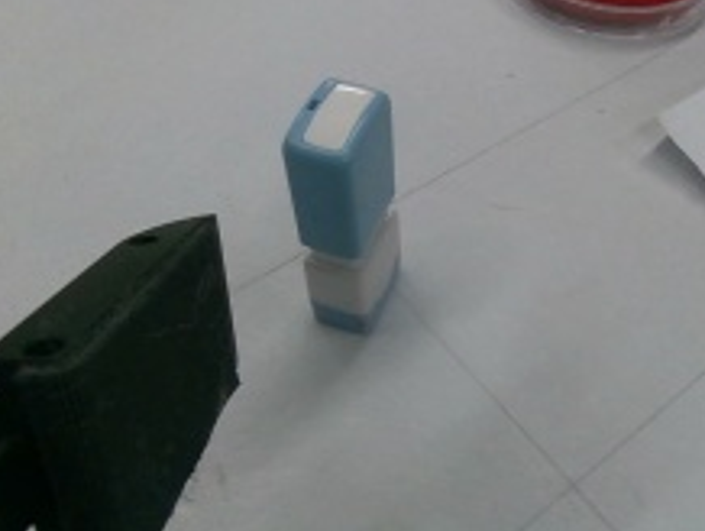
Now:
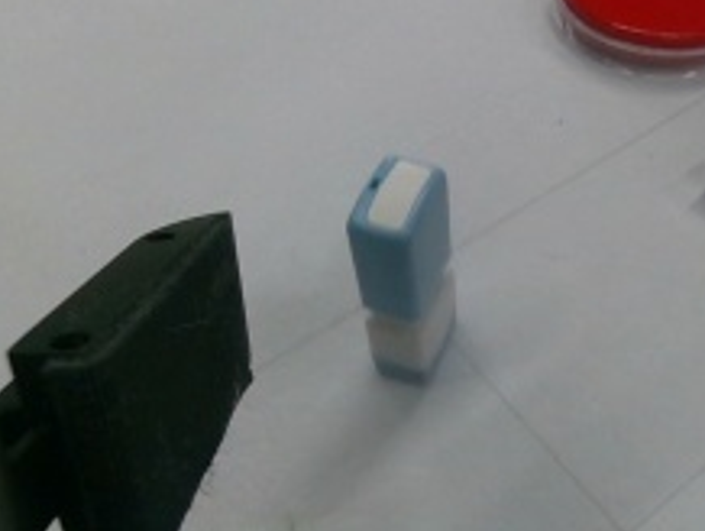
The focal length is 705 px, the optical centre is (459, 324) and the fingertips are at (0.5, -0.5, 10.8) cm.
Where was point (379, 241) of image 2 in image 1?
[317, 165]
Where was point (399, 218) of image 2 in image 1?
[338, 140]
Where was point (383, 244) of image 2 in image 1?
[320, 169]
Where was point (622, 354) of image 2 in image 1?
[572, 305]
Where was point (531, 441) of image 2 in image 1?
[477, 390]
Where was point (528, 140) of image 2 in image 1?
[477, 92]
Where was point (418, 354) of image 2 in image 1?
[359, 298]
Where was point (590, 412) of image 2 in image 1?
[538, 362]
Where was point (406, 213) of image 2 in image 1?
[346, 134]
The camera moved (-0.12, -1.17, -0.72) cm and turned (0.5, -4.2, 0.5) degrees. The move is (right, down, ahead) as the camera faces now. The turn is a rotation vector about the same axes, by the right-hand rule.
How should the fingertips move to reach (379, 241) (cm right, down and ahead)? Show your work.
Same point in image 1: (317, 165)
Lens distortion: small
With the camera's turn undone = (317, 165) rotated by (-0.5, 4.2, -0.5) degrees = (369, 174)
Shift in y = 174 − 241 = -67 px
Pixels from centre = 174 − 324 = -150 px
Depth = (focal length × move down − pixels from centre × move ahead) ÷ shift = (705 × (-1.17) − (-150) × (-0.72)) ÷ (-67) = (-824.85 − 108) ÷ (-67) = -932.85 ÷ (-67) = 13.9 cm
Right of the camera = (x − centre x) × depth ÷ focal length = (379 − 459) × 13.9 ÷ 705 = -1.6 cm
Down from the camera = (y − centre y) × depth ÷ focal length = (241 − 324) × 13.9 ÷ 705 = -1.6 cm
From the fingertips = (right, down, depth) − fingertips = (-1.6, -1.6, 13.9) − (0.5, -0.5, 10.8) = (-2.1, -1.1, 3.1) cm
Between the fingers? no
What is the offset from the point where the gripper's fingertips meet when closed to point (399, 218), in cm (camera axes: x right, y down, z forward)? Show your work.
Same point in image 1: (338, 140)
Lens distortion: small
With the camera's turn undone = (338, 140) rotated by (-0.5, 4.2, -0.5) degrees = (389, 149)
Shift in y = 149 − 218 = -69 px
Pixels from centre = 149 − 324 = -175 px
Depth = (focal length × move down − pixels from centre × move ahead) ÷ shift = (705 × (-1.17) − (-175) × (-0.72)) ÷ (-69) = (-824.85 − 126) ÷ (-69) = -950.85 ÷ (-69) = 13.8 cm
Right of the camera = (x − centre x) × depth ÷ focal length = (399 − 459) × 13.8 ÷ 705 = -1.2 cm
Down from the camera = (y − centre y) × depth ÷ focal length = (218 − 324) × 13.8 ÷ 705 = -2.1 cm
From the fingertips = (right, down, depth) − fingertips = (-1.2, -2.1, 13.8) − (0.5, -0.5, 10.8) = (-1.7, -1.6, 3.0) cm
Between the fingers? no
